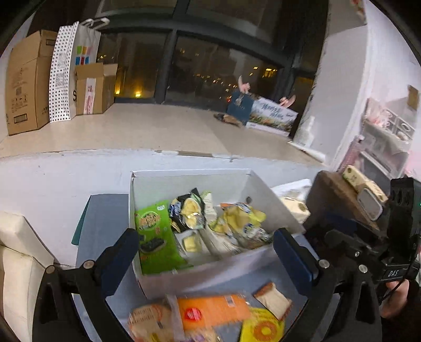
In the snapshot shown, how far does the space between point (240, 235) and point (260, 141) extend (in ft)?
1.370

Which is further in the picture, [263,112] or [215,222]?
[263,112]

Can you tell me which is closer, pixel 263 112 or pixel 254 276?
pixel 254 276

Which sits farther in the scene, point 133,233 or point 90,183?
point 90,183

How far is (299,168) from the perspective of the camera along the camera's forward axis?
0.545 meters

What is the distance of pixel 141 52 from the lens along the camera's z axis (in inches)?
23.61

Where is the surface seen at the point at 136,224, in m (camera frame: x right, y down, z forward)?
(-0.147, 0.105, 0.285)

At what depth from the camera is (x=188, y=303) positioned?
17.9cm

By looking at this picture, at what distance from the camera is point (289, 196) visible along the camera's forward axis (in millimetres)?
388

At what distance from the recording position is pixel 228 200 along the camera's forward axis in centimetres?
42.2

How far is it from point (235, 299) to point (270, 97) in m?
1.082

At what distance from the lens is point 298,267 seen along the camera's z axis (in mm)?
68

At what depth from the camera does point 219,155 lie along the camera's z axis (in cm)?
41.2

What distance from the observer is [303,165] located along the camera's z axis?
545mm

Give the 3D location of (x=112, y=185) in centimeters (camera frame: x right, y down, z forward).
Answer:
(-25.0, 3.5, 35.6)

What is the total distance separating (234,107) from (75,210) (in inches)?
33.23

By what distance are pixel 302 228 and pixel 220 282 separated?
185 mm
